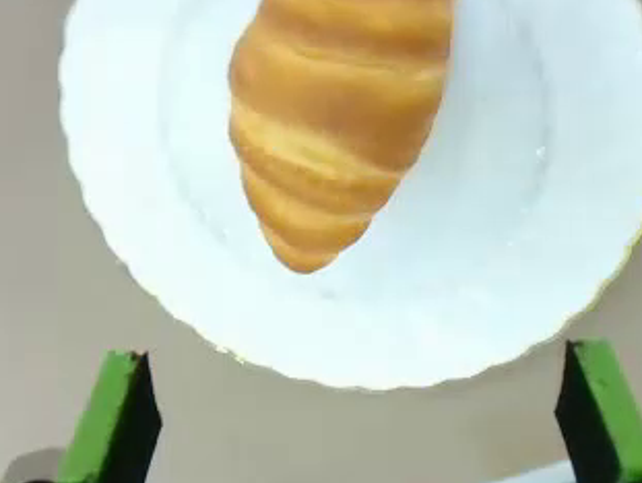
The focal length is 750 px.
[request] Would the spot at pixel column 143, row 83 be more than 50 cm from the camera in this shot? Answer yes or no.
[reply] no
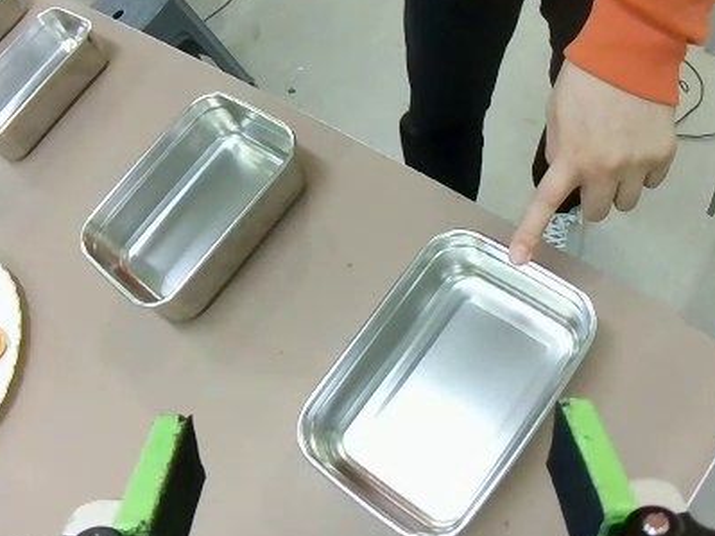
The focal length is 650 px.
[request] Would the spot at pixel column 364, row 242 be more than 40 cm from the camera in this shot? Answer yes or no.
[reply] yes
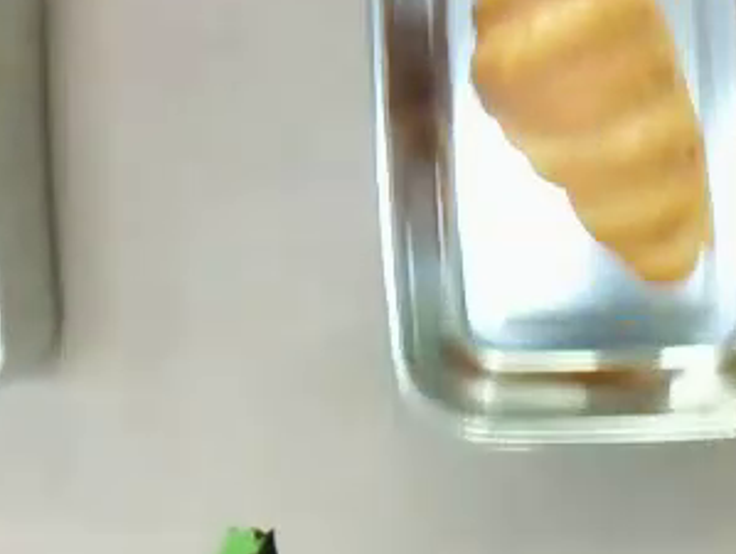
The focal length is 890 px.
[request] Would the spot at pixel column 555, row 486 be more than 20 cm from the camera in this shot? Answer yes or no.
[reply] yes
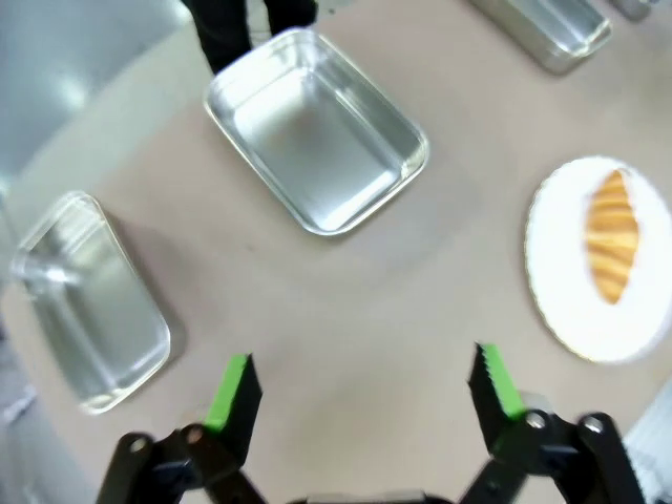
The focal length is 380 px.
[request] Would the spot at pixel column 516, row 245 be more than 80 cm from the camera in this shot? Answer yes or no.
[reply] no
